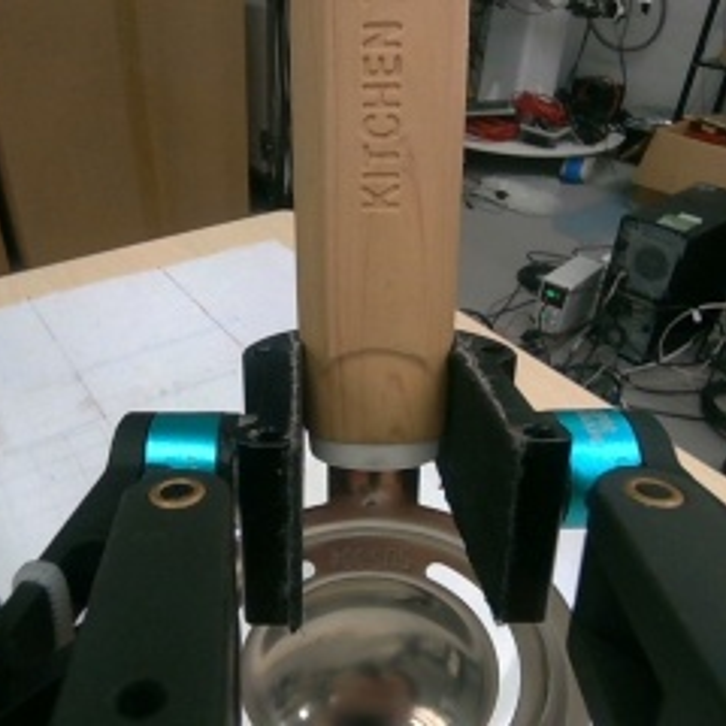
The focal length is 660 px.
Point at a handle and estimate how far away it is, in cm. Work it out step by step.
Position in the image: (376, 183)
Edge pixels: (297, 235), (458, 235)
Apparent span = 458 - 297 = 161 px
Physical span: about 2.3 cm
Distance from the camera = focal length * physical span / apparent span = 660 * 2.3 / 161 = 9.4 cm
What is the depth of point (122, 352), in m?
0.541
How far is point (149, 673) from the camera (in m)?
0.045
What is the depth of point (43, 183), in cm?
183.9
